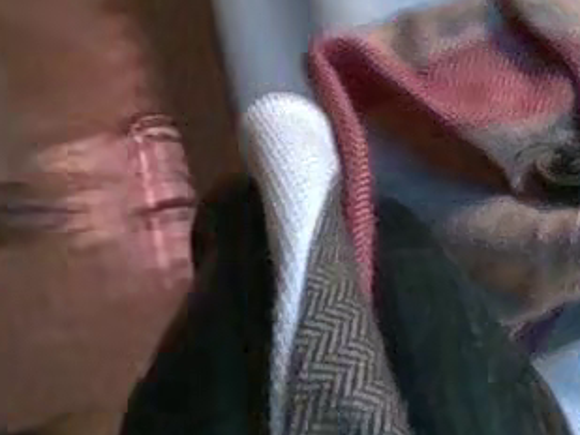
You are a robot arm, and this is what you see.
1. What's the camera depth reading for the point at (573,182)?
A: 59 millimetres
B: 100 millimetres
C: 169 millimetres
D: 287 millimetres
B
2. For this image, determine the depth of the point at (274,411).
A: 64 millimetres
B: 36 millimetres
A
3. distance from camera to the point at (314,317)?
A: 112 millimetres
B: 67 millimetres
B
